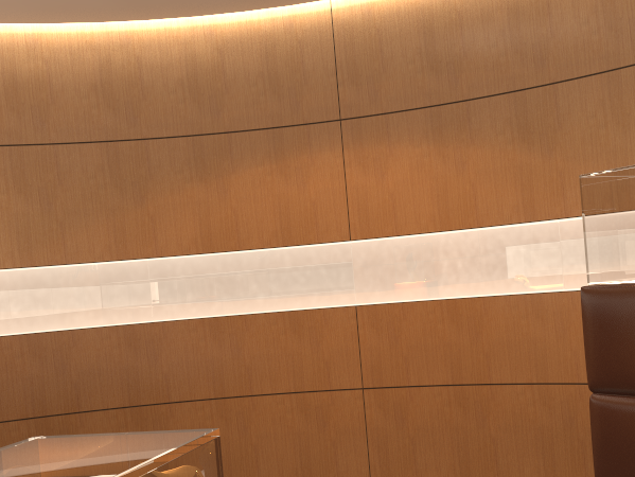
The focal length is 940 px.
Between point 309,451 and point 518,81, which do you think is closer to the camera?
point 518,81

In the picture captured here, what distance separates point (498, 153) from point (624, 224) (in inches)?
58.0

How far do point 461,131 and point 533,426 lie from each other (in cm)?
176

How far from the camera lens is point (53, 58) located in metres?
5.89

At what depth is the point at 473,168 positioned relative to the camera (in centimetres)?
551

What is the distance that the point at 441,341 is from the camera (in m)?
5.60

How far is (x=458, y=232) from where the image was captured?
555cm

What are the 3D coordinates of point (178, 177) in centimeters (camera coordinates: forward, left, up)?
(596, 87, 38)

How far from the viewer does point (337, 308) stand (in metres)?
5.82

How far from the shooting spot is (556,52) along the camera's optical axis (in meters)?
5.22

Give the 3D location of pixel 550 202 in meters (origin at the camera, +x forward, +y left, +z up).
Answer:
(5.24, -1.30, 0.20)

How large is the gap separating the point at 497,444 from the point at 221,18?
3.12m

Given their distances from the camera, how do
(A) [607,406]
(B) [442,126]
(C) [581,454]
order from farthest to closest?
(B) [442,126] > (C) [581,454] > (A) [607,406]

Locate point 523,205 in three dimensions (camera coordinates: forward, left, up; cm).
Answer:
(534, -117, 19)

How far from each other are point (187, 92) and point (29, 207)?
3.95 feet

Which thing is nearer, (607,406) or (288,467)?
(607,406)

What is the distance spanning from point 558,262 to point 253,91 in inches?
85.0

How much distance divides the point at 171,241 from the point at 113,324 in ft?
2.08

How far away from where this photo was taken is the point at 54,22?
5800 millimetres

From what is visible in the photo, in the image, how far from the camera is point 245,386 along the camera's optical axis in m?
5.90

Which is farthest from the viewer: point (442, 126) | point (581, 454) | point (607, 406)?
point (442, 126)

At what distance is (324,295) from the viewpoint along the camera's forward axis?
5848 millimetres
